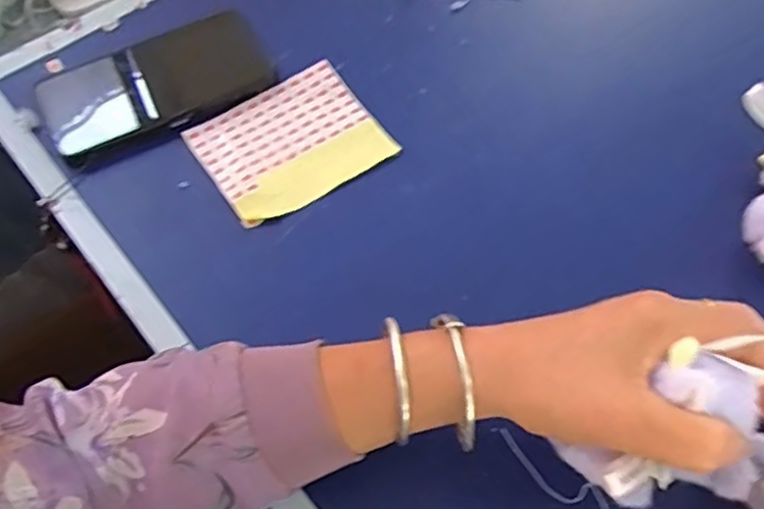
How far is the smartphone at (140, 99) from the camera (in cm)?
50.0
